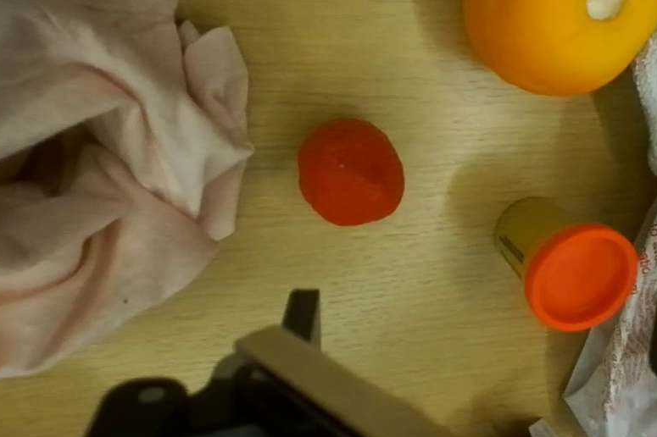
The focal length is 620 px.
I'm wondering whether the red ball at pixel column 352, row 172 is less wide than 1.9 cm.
No

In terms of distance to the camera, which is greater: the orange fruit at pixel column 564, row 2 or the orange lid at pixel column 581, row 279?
The orange lid

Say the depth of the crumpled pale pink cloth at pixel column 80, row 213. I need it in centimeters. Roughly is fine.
21 cm

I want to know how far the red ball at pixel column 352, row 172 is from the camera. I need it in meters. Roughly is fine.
0.24 m

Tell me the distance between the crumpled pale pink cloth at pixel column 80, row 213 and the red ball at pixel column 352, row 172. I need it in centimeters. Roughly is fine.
10 cm

